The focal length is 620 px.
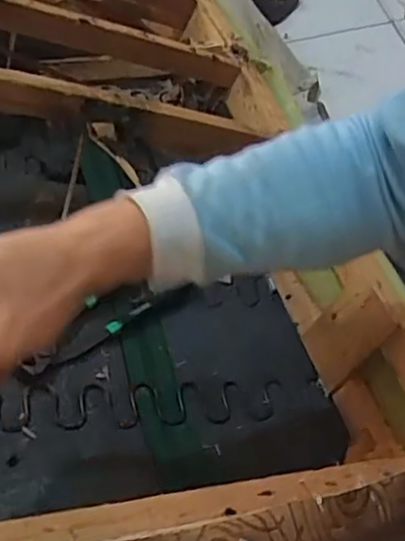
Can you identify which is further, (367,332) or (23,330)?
(367,332)

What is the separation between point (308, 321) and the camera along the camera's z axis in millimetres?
682

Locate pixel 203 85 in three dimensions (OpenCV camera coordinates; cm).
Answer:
(0.2, -25.7, 85.8)

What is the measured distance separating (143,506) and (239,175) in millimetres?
205

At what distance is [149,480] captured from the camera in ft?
1.703

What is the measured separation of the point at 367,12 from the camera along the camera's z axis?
1140mm

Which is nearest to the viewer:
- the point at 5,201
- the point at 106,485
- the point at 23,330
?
the point at 23,330

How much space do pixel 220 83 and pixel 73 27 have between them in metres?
0.211

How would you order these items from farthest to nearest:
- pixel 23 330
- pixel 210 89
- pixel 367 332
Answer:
1. pixel 210 89
2. pixel 367 332
3. pixel 23 330

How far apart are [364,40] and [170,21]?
14.47 inches

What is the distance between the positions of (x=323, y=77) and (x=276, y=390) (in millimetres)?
608

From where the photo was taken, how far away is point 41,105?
23.34 inches

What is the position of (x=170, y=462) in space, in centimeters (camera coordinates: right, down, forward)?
(-2.6, 16.3, 54.1)

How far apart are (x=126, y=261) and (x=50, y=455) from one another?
0.726 ft

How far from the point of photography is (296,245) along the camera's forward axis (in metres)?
0.406

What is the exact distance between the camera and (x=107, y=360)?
59.8 centimetres

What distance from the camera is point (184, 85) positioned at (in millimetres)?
852

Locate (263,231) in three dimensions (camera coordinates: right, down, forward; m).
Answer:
(0.039, -0.025, 0.390)

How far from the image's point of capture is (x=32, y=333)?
329 mm

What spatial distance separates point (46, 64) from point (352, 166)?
53.9cm

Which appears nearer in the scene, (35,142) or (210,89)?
(35,142)

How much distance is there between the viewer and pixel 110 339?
1.991 ft

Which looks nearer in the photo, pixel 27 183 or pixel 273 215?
pixel 273 215
